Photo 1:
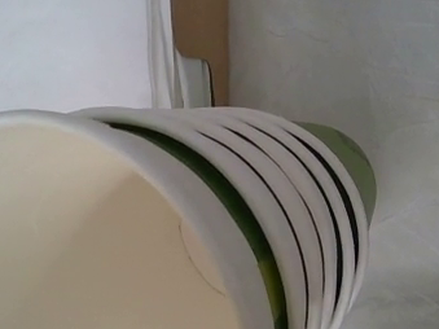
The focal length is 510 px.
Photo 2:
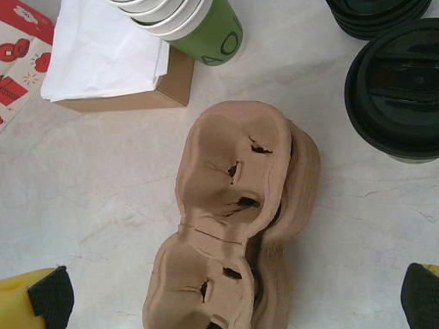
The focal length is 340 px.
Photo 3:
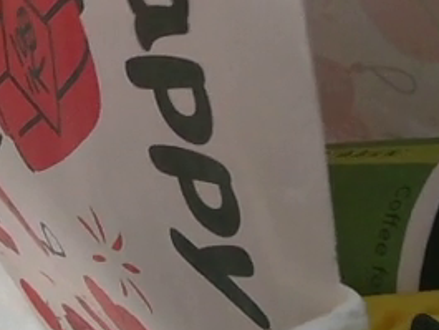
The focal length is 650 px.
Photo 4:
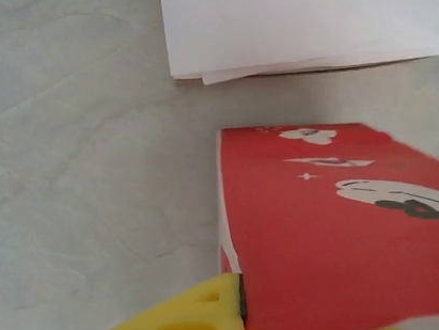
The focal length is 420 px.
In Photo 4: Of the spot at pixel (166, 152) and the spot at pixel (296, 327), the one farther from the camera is the spot at pixel (166, 152).
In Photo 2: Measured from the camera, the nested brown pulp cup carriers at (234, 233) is 0.248m away.
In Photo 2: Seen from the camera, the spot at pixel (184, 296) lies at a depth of 0.291m.
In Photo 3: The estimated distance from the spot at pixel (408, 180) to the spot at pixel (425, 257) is 0.022m.
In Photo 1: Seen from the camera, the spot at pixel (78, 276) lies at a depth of 0.149m.
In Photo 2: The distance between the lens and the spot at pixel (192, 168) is 0.289m.
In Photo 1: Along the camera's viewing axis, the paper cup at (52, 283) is 0.142m out.
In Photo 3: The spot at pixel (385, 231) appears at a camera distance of 0.168m.
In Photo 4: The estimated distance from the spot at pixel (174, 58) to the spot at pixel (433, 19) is 0.187m.
